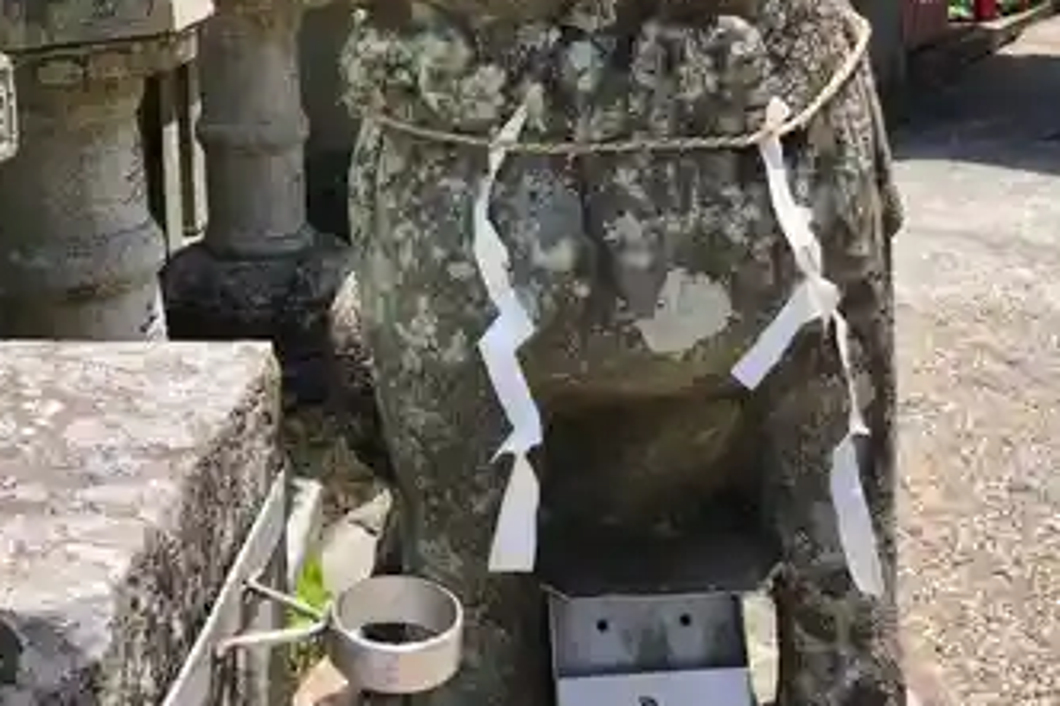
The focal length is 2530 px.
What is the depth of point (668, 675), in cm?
171.0
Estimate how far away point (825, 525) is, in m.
1.70
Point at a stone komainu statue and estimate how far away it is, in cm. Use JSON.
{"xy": [649, 257], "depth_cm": 159.7}
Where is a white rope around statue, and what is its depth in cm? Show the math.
Position in the image: (748, 365)
Opposite edges: (378, 116), (863, 423)
Size in the image = √((863 - 378)² + (423 - 116)²) = 574 px
Actual size ≈ 36.2 cm
Distance from the camera = focal length × actual size / size in the image = 2530 × 36.2 / 574 = 159.6 cm
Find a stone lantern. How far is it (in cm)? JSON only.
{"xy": [257, 4], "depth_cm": 318.7}
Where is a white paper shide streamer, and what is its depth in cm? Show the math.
Position in the image: (787, 333)
Opposite edges: (767, 110), (870, 589)
Size in the image = √((870 - 767)² + (589 - 110)²) = 490 px
Actual size ≈ 31.3 cm
Distance from the camera = focal length × actual size / size in the image = 2530 × 31.3 / 490 = 161.6 cm
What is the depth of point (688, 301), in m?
1.61
